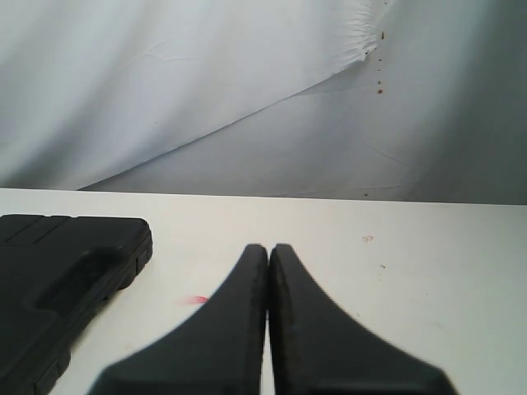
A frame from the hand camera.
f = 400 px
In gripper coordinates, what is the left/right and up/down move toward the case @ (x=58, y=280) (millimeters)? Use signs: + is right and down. -208, 168
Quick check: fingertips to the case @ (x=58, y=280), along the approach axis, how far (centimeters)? 25.9
